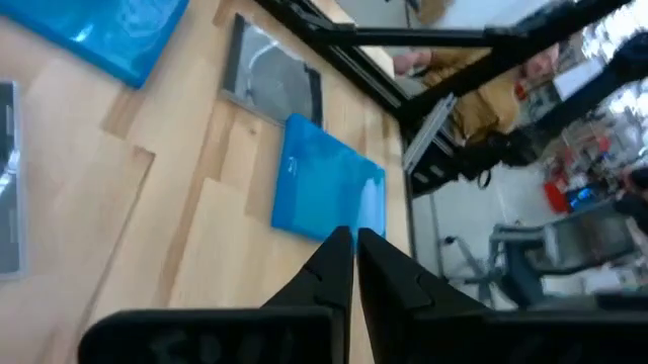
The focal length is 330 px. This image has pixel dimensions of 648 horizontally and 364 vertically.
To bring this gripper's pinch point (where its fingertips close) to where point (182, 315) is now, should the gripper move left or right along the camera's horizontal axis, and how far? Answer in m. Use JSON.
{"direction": "left", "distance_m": 0.025}

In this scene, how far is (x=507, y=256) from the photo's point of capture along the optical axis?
1995 mm

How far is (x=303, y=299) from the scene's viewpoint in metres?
0.060

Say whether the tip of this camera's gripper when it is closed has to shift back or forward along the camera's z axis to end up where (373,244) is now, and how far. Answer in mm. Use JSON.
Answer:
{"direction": "back", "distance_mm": 20}

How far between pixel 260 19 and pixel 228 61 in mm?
111

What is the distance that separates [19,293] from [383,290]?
0.216m

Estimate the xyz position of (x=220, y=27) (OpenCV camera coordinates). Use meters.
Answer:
(-0.120, -0.178, 0.368)

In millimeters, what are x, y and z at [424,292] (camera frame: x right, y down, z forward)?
(19, 21, 64)

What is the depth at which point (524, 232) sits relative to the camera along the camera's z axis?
2.026 m

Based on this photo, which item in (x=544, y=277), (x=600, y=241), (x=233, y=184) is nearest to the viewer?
(x=233, y=184)

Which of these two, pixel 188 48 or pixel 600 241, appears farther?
pixel 600 241

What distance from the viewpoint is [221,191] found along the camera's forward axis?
29.5 centimetres

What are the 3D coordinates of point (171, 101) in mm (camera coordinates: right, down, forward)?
(-139, -75, 291)

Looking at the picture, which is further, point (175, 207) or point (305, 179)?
point (305, 179)

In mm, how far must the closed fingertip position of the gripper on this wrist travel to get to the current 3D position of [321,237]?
247

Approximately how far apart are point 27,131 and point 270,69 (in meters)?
0.252

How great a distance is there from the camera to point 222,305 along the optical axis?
259 mm

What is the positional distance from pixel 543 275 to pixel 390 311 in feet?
7.962

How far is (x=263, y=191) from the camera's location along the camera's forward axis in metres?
0.330

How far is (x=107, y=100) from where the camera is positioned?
25.2 centimetres

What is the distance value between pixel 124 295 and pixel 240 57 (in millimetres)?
271

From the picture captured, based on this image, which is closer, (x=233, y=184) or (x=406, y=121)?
(x=233, y=184)

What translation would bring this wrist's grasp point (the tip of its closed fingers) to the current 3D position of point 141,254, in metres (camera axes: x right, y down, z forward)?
(-0.142, 0.030, 0.122)

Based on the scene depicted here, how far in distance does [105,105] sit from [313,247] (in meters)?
0.225

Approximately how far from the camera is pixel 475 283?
2.144 m

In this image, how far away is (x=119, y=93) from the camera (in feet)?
0.854

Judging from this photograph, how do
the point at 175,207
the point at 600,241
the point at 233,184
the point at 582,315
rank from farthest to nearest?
the point at 600,241
the point at 233,184
the point at 175,207
the point at 582,315
